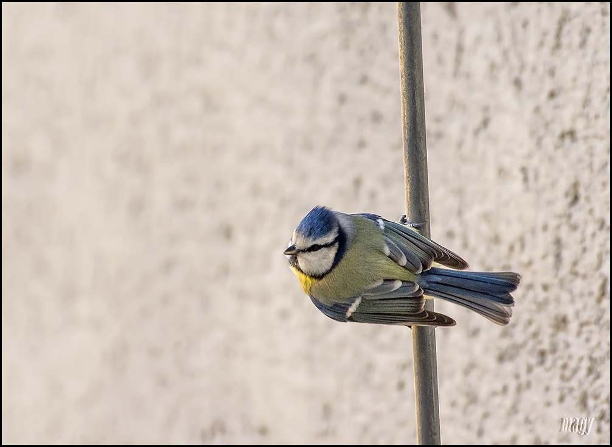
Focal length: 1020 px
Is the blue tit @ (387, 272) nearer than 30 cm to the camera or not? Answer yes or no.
no
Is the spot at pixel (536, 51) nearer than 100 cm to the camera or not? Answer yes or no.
yes
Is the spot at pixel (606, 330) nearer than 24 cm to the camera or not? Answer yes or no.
no
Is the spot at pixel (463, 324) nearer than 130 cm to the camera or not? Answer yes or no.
yes
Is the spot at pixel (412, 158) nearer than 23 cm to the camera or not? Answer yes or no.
no
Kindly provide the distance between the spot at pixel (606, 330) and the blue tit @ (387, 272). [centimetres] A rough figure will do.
Roughly 18 cm.
